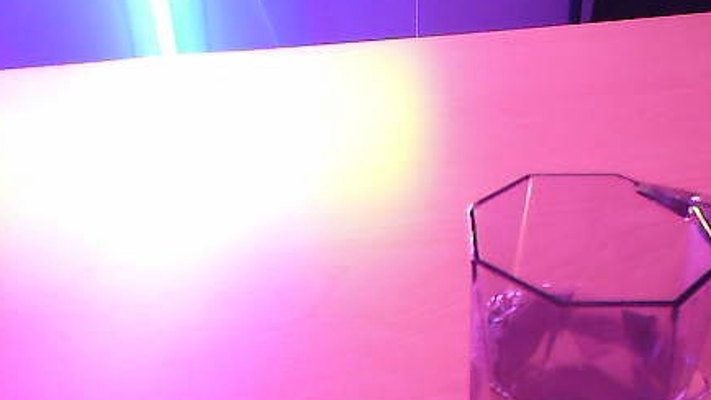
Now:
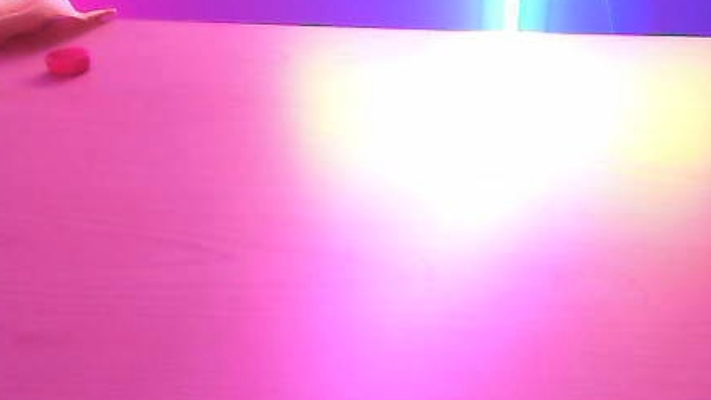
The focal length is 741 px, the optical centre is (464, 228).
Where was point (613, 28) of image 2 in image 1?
[278, 41]
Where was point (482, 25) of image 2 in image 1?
[135, 51]
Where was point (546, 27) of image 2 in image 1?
[207, 46]
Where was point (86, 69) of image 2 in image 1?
out of view
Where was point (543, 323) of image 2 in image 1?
[126, 360]
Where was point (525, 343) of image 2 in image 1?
[103, 386]
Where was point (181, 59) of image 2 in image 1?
out of view
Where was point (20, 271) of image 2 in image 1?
out of view
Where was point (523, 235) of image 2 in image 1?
[112, 272]
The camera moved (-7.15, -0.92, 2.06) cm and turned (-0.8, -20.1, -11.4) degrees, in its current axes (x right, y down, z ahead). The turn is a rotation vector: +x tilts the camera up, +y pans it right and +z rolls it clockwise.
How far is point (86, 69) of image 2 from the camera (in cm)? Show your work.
Match in image 1: out of view, so can't triangulate
Depth by eye ≈ 61.6 cm
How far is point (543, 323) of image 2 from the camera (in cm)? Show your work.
Match in image 1: (126, 360)
Lens distortion: small
Without the rotation = (126, 360) rotated by (0.8, 20.1, 11.4) degrees = (390, 299)
Parallax in x = 390 - 543 = -153 px
Pixels from centre = 390 - 464 = -74 px
Depth = (focal length × move right - pixels from centre × move ahead) / parallax = (741 × (-7.15) - (-74) × 2.06) / (-153) = (-5298.15 - (-152.44)) / (-153) = -5145.71 / (-153) = 33.6 cm
